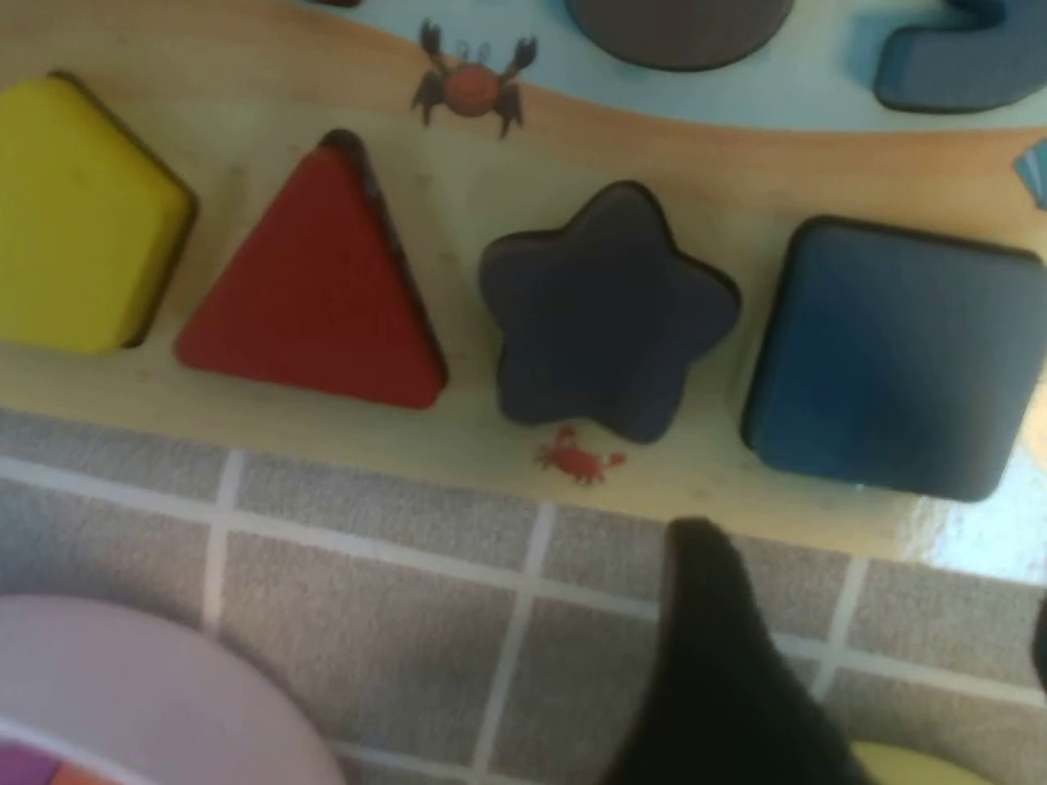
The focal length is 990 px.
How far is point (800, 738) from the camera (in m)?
0.07
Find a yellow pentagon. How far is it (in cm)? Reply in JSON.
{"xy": [82, 211], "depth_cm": 13.0}
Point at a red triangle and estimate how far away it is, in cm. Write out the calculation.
Position in the image: (319, 287)
Opposite edges: (248, 235), (446, 371)
Apparent span = sqrt((446 - 248)^2 + (371 - 235)^2) = 240 px
True span ≈ 3.2 cm
Distance = focal length * true span / apparent span = 990 * 3.2 / 240 = 13.2 cm
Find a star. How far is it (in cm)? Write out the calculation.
Position in the image: (604, 309)
Opposite edges: (513, 234), (676, 410)
Apparent span = sqrt((676 - 513)^2 + (410 - 234)^2) = 240 px
True span ≈ 3.3 cm
Distance = focal length * true span / apparent span = 990 * 3.3 / 240 = 13.6 cm
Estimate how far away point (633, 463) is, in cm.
14.4
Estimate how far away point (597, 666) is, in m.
0.16
